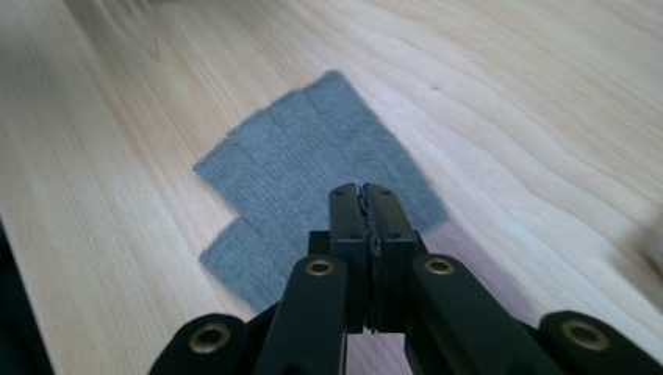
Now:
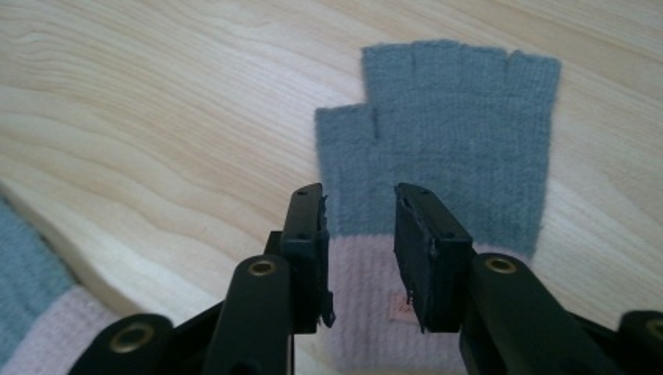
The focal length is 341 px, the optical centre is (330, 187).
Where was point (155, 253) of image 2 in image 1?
[526, 218]
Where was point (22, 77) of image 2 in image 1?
[391, 0]
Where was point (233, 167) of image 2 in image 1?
[634, 159]
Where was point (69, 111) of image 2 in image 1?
[437, 45]
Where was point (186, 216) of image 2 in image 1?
[569, 192]
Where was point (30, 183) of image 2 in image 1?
[387, 102]
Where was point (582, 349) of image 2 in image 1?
on the gripper
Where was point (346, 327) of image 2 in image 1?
out of view
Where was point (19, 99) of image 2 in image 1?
[385, 19]
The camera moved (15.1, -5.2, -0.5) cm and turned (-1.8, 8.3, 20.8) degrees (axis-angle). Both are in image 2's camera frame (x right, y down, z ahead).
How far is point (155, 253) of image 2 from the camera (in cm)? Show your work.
In image 1: (526, 218)
Lens distortion: small
Without the rotation = (526, 218) rotated by (1.8, -8.3, -20.8) degrees = (462, 147)
Disparity in x = 462 − 155 = 307 px
Pixels from centre = 462 − 330 = 132 px
Depth = (focal length × move right − pixels from centre × move ahead) ÷ disparity = (341 × 15.1 − 132 × (-0.5)) ÷ 307 = (5149.1 − (-66)) ÷ 307 = 5215.1 ÷ 307 = 17.0 cm
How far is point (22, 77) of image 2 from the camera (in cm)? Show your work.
In image 1: (391, 0)
Lens distortion: small
Without the rotation = (391, 0) rotated by (1.8, -8.3, -20.8) degrees = (270, -15)
Disparity in x = 270 − 22 = 248 px
Pixels from centre = 270 − 330 = -60 px
Depth = (focal length × move right − pixels from centre × move ahead) ÷ disparity = (341 × 15.1 − (-60) × (-0.5)) ÷ 248 = (5149.1 − 30) ÷ 248 = 5119.1 ÷ 248 = 20.6 cm
